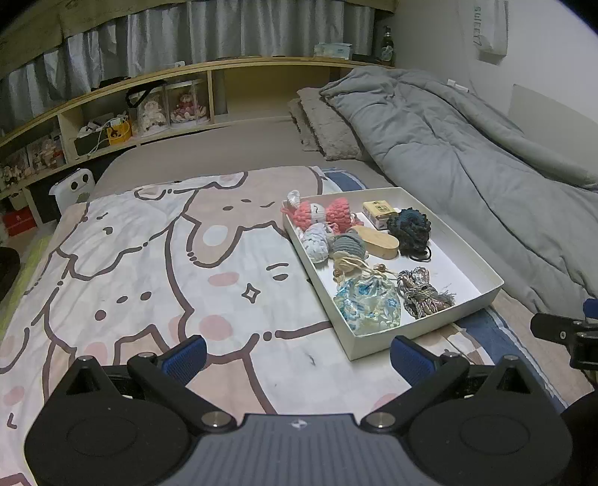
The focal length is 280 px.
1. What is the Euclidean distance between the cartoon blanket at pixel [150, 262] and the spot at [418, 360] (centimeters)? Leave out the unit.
44.0
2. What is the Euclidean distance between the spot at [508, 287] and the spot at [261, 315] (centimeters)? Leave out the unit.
43.6
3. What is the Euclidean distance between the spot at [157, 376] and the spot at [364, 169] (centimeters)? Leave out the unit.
82.4
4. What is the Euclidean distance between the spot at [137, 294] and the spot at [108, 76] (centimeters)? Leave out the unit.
135.2
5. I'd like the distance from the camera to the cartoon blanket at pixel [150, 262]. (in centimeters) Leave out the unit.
42.4
